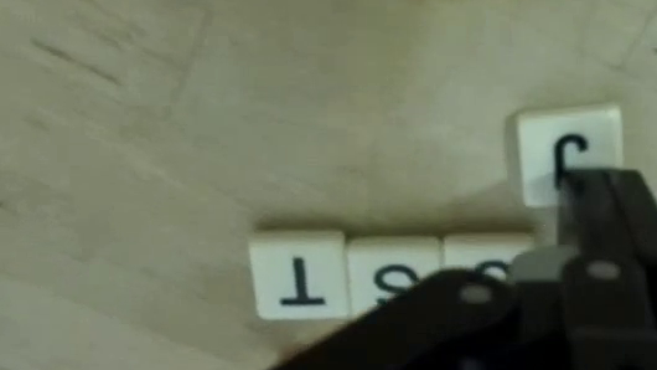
Looking at this photo, what's the depth of the surface at (187, 363)?

0.200 m.

Looking at this photo, what's the depth of the surface at (207, 257)?

0.186 m.

Looking at this photo, what's the depth of the surface at (195, 30)?

0.163 m.

Looking at this photo, what's the depth of the surface at (392, 225)?

0.179 m.

